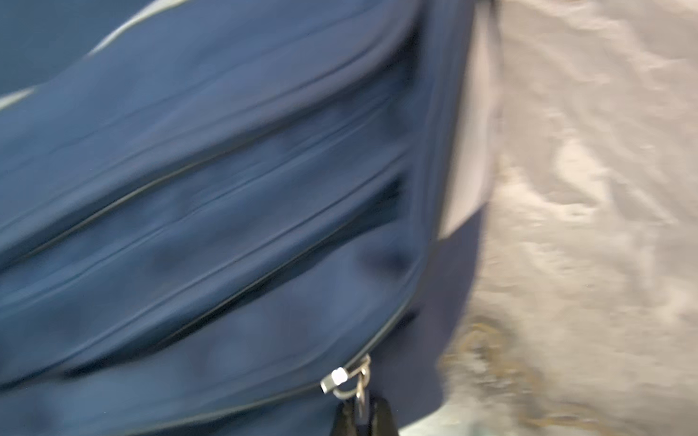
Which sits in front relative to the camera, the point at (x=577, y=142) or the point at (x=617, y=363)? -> the point at (x=617, y=363)
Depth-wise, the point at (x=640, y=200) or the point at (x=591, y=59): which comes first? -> the point at (x=640, y=200)
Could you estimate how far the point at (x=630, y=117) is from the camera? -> 6.4 inches
